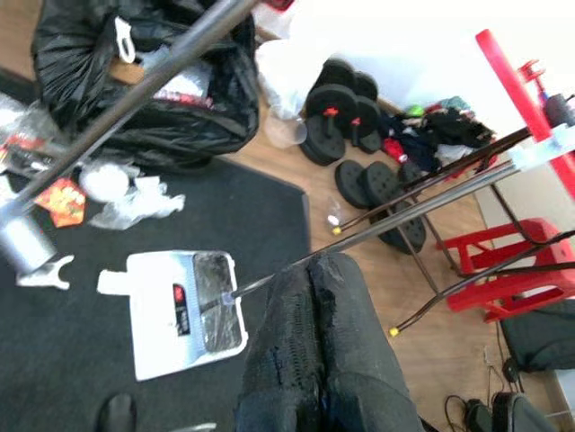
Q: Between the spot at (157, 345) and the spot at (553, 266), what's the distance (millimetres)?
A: approximately 1214 mm
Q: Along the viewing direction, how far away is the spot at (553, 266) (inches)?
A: approximately 46.4 in
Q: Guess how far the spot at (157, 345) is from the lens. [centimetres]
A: approximately 72.5 cm
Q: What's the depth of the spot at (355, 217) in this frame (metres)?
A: approximately 1.321 m
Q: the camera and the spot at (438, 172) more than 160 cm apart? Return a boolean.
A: false
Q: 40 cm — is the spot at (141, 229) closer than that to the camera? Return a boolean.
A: false
